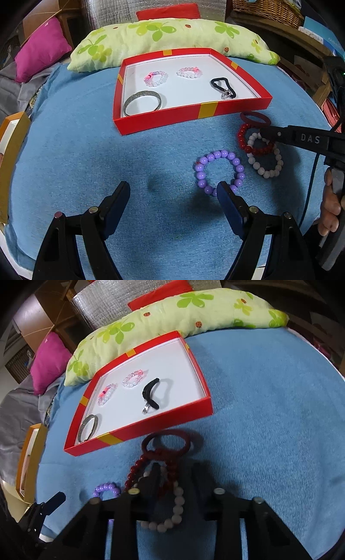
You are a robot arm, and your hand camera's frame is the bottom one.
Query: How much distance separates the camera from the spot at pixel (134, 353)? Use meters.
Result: 0.302 meters.
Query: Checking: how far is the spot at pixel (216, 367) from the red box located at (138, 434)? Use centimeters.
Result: 15.9 centimeters.
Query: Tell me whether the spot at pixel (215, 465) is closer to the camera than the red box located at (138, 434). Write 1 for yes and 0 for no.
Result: 1
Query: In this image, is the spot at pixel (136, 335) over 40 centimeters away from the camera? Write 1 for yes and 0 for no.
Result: 0
